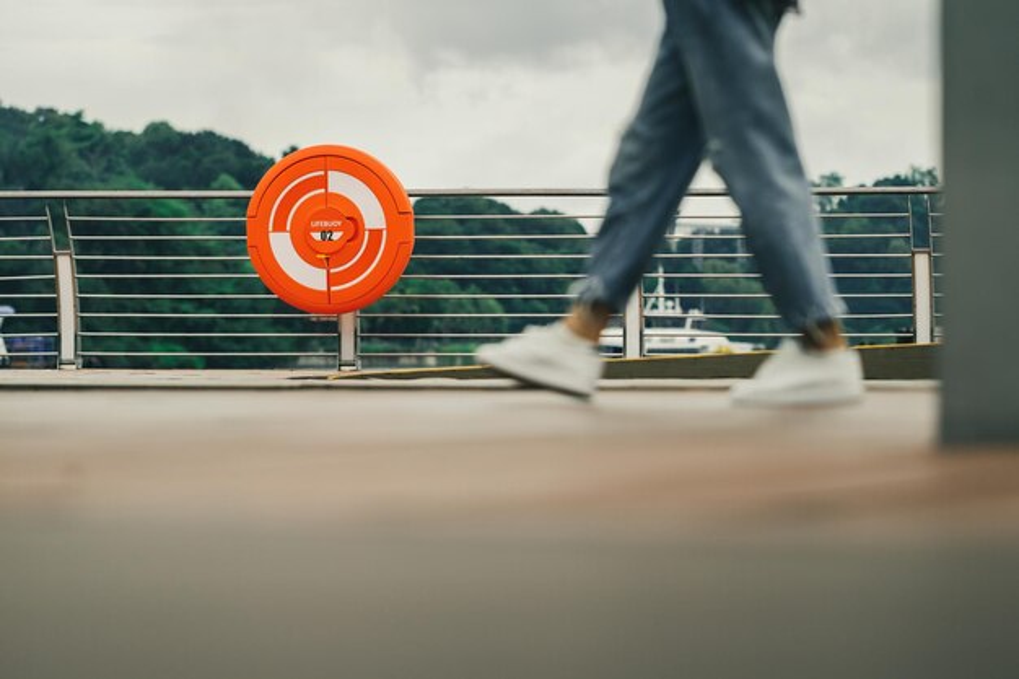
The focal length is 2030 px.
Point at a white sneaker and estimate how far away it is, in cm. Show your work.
Pixel: (803, 378)
Endpoints: (733, 388), (861, 372)
Apparent span = sqrt((861 - 733)^2 + (388 - 372)^2) = 129 px
Physical span: about 29.5 cm
Distance from the camera = focal length * physical span / apparent span = 2030 * 29.5 / 129 = 464.2 cm
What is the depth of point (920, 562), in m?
3.415
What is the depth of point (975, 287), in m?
3.887
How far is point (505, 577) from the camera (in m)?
3.399
